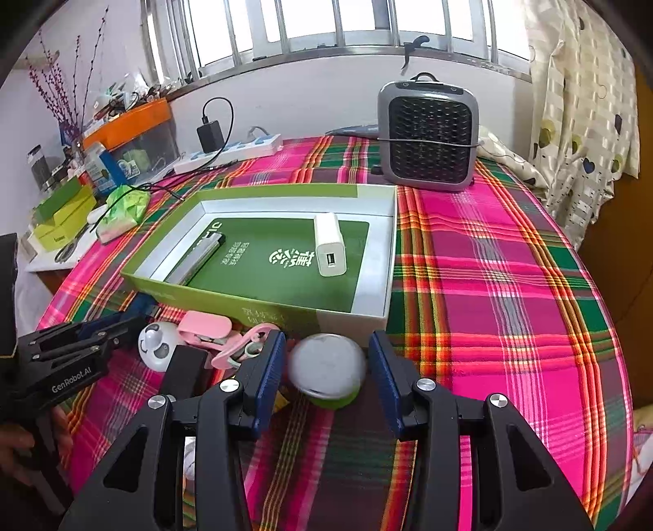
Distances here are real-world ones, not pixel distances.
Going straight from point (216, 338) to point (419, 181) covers 0.263 m.
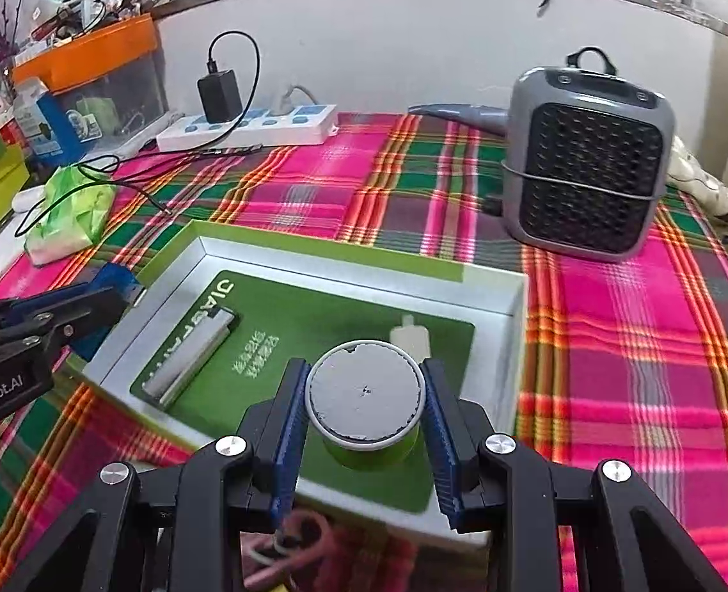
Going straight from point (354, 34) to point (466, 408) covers 0.613 m.
